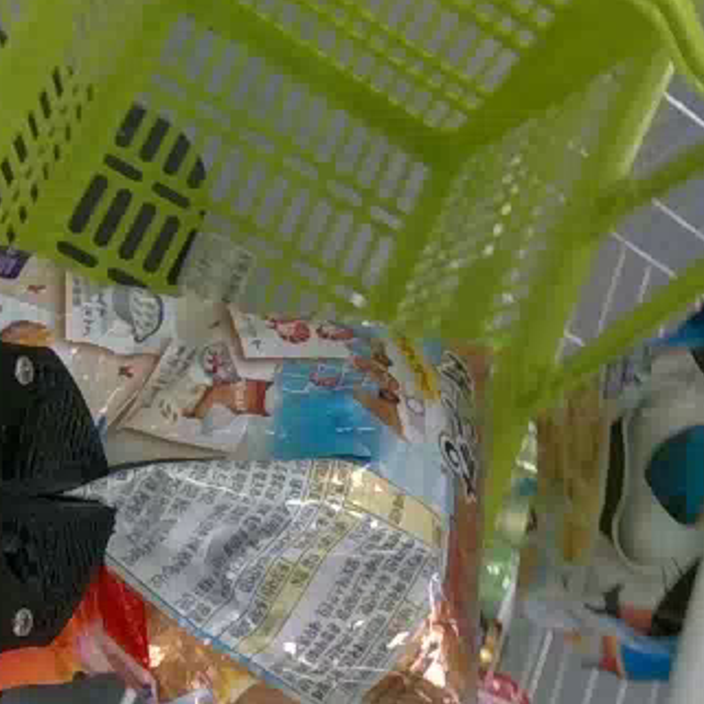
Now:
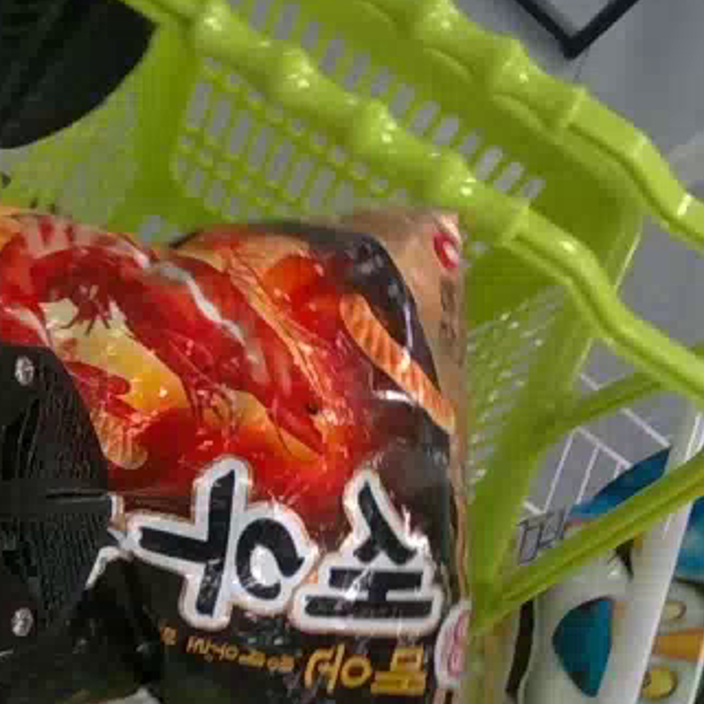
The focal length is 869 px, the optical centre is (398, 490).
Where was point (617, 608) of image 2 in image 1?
out of view
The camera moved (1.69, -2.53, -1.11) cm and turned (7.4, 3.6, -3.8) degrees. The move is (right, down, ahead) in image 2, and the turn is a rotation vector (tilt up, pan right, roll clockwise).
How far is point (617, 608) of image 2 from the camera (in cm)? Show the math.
In image 1: out of view, so can't triangulate
Estimated depth ≈ 47.2 cm
